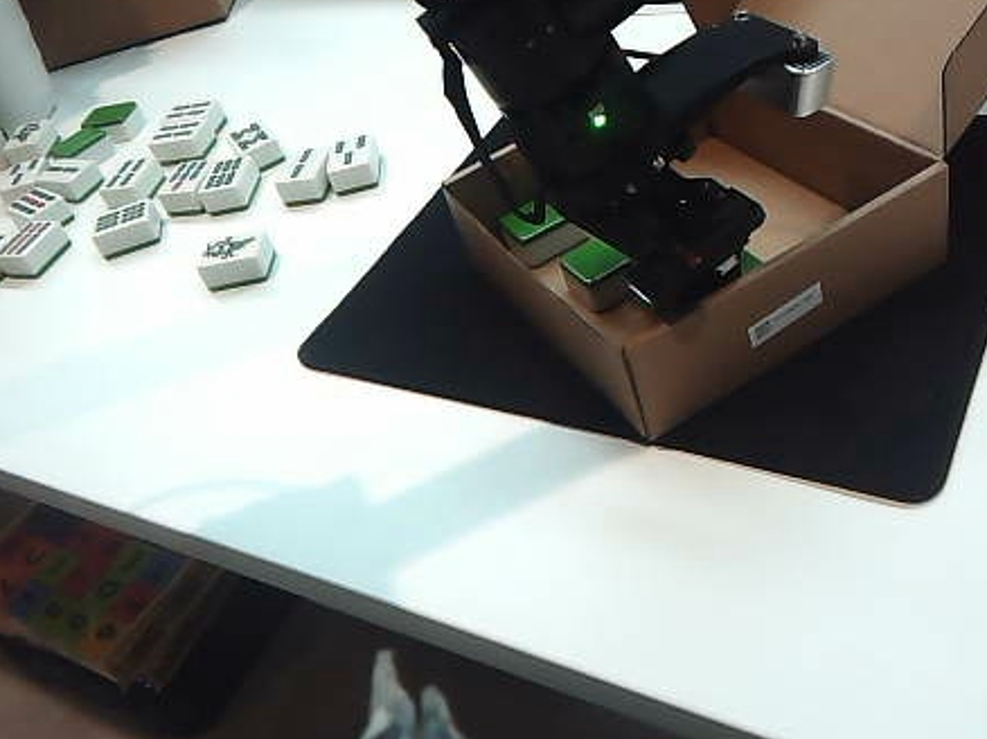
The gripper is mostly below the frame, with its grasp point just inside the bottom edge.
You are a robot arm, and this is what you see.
Quick one: fingertip distance to the small white label?
Answer:
around 41.8cm
